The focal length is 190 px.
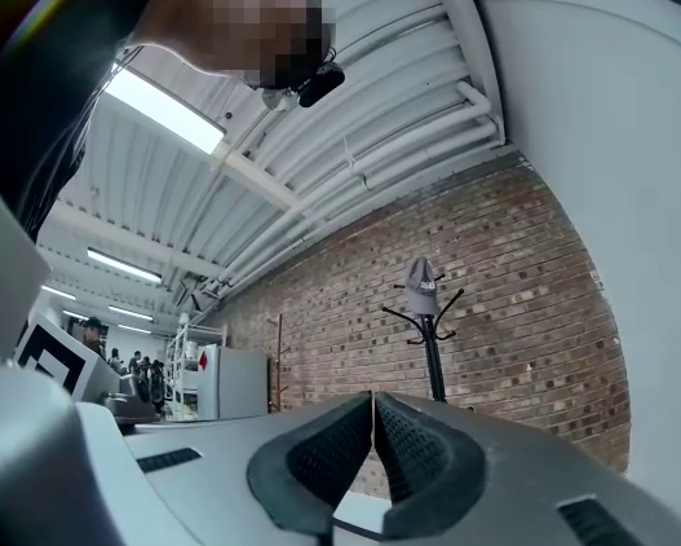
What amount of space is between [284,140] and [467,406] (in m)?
2.217

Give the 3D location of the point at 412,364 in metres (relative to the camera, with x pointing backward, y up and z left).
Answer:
(-0.999, -0.531, -0.414)

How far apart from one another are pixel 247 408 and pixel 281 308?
102.9cm

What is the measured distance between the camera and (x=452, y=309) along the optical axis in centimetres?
97.2

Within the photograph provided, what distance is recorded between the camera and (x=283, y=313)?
1.985m

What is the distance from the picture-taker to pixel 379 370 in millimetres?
1119

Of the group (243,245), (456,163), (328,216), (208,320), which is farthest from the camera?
(208,320)

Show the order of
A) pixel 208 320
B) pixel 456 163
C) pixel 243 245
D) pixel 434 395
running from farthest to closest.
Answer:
pixel 208 320
pixel 243 245
pixel 456 163
pixel 434 395

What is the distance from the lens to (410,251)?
1.302m

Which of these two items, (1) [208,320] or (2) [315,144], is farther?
(1) [208,320]

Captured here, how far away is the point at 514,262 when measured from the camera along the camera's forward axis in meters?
0.829

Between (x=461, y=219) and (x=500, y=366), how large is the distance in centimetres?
94.5

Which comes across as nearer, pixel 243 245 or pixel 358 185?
pixel 358 185

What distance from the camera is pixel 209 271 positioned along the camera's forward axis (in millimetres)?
2852

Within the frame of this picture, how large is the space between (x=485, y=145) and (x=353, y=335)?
5.486 ft

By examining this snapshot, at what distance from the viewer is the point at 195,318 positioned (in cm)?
380.2

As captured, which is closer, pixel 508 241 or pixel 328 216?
pixel 508 241

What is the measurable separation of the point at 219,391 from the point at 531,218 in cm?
259.0

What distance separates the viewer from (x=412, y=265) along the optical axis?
2.431 feet

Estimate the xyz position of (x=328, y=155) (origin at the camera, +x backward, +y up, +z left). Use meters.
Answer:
(-1.608, 1.024, 0.123)

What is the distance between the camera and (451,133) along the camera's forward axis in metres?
1.159

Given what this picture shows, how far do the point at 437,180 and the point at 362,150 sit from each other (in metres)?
0.679

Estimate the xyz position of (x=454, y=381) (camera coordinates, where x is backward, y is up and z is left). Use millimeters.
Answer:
(-818, -568, -592)
